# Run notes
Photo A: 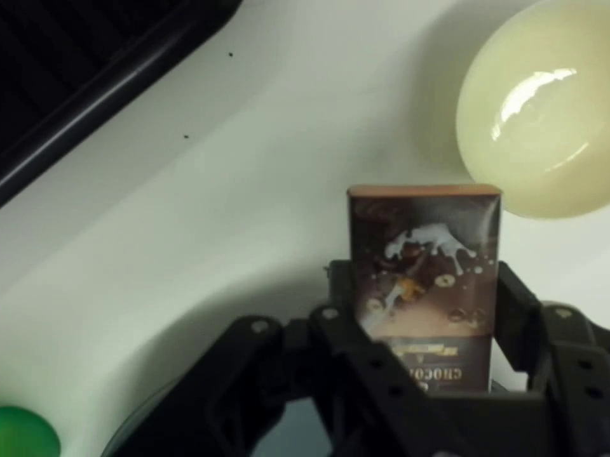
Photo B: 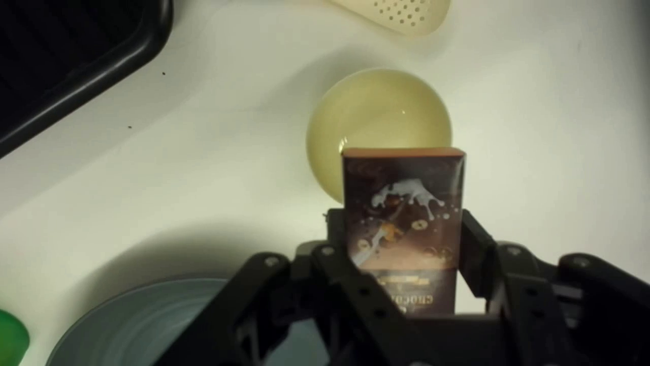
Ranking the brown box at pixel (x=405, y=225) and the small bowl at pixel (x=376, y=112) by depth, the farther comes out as the small bowl.
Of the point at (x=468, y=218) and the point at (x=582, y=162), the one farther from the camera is the point at (x=582, y=162).
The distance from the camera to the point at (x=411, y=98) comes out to 7.9 inches.
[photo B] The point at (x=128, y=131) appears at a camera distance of 9.2 inches.
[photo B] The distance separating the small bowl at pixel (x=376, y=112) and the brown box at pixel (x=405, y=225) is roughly 3.1 inches.
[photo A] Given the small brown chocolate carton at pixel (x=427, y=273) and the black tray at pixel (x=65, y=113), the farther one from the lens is the black tray.
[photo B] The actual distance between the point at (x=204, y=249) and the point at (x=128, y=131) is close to 3.6 inches.
